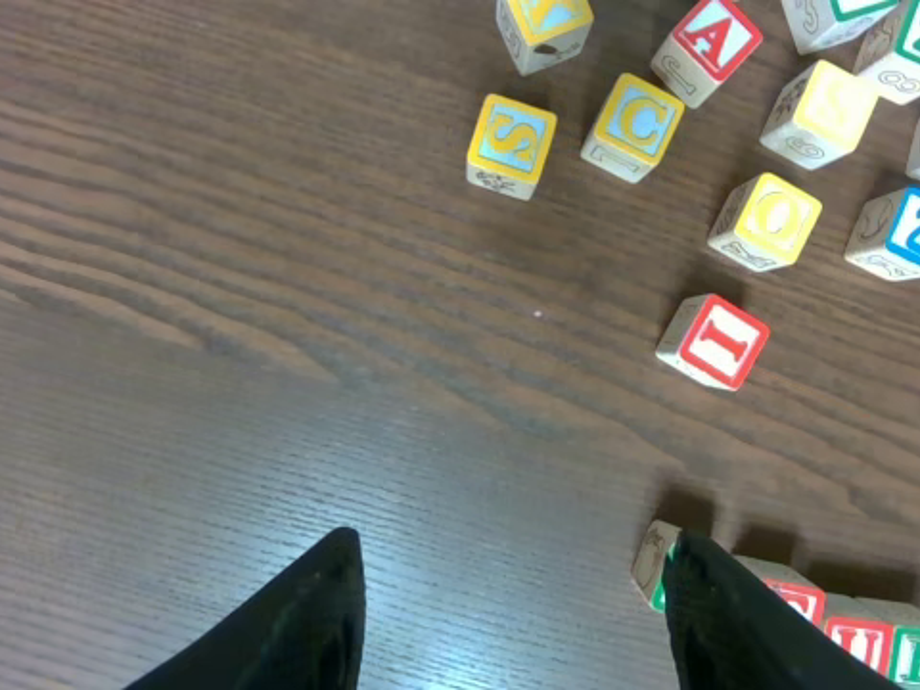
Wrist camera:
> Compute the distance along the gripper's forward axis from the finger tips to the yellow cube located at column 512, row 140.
0.187 metres
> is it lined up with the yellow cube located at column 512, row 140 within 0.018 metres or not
no
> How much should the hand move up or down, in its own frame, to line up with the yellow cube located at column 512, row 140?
up: 0.036 metres
